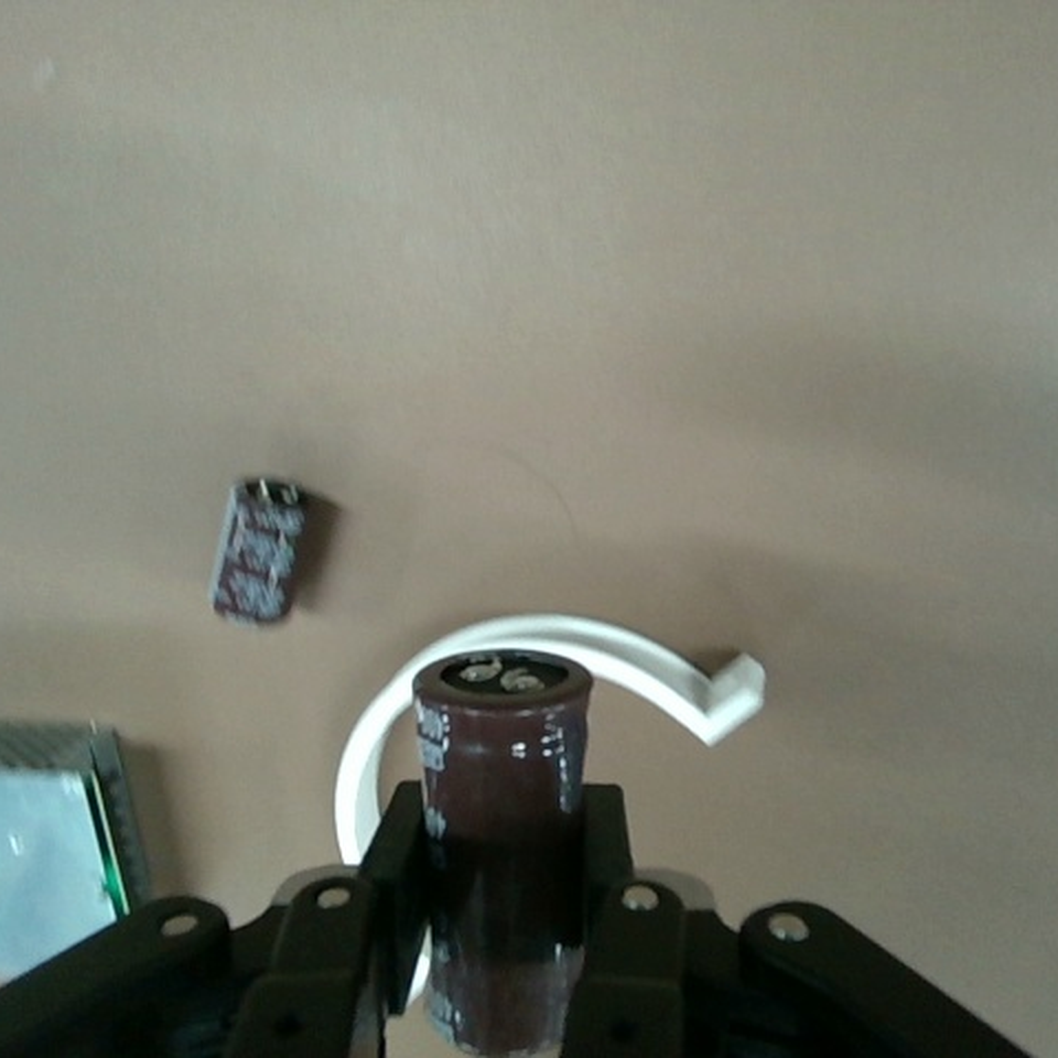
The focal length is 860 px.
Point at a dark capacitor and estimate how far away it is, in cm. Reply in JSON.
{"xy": [503, 851], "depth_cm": 13.1}
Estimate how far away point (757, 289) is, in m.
0.270
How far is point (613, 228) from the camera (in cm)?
27.1
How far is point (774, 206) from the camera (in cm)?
26.2
